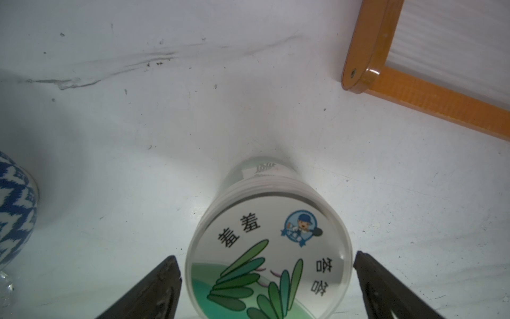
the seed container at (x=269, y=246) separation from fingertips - 2 cm.
